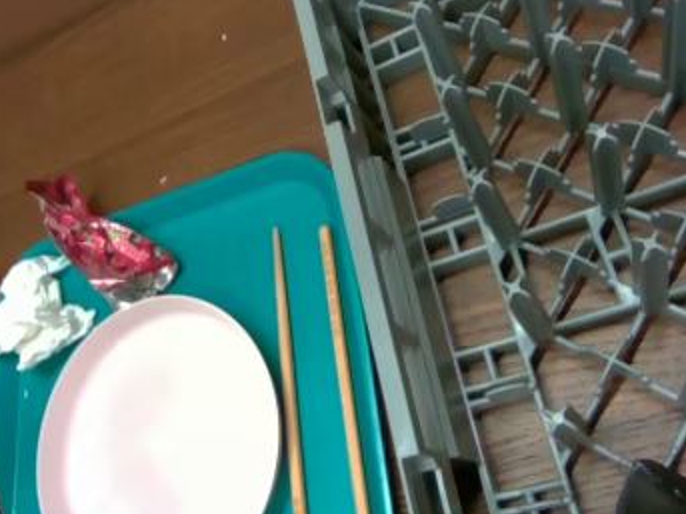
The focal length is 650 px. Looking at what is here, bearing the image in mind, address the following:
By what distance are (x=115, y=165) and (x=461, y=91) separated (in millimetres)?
303

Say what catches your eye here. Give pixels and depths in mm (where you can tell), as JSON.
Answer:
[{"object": "plate", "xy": [161, 449], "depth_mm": 412}, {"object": "grey dish rack", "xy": [631, 159]}]

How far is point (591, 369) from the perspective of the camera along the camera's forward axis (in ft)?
1.074

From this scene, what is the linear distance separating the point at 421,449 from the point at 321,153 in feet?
0.797

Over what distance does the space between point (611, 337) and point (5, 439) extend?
0.421 metres

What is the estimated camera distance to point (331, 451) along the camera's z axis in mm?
373

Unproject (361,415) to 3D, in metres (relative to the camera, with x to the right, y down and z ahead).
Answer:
(0.010, 0.090, 0.371)

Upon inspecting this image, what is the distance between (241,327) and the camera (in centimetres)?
39.1

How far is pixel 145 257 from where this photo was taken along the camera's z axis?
44.5 centimetres

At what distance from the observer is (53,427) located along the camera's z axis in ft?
1.420

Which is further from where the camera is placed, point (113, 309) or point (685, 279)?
point (113, 309)

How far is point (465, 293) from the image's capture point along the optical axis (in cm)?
37.2

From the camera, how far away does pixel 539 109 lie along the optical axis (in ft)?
1.209

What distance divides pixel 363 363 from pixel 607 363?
0.427ft

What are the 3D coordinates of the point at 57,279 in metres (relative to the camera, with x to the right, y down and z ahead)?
(-0.226, 0.018, 0.498)

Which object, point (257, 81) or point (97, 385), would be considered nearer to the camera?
point (97, 385)

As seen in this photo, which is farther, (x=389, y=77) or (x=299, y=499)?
(x=389, y=77)

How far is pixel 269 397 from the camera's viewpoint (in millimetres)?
382
